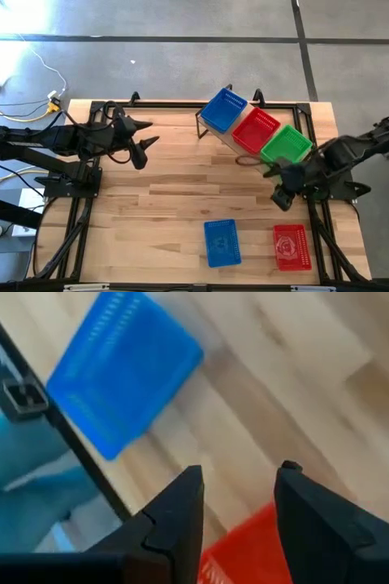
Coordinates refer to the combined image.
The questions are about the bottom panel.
Q: hmm, the loose red basket at (x=246, y=555)... left of my hand or right?
A: I'm going with right.
Q: Camera frame question: should the TCP go up or down to point at the loose red basket at (x=246, y=555)?
A: Move down in the image.
Q: how far do I still have to push forward to be even with the loose red basket at (x=246, y=555)
(in millimetres)
A: Roughly 202 millimetres ahead of the tips.
